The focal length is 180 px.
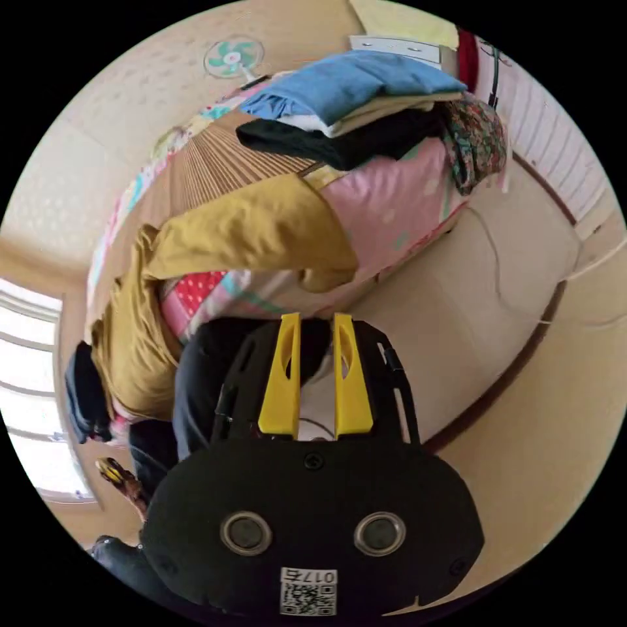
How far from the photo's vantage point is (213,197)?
1.281 feet
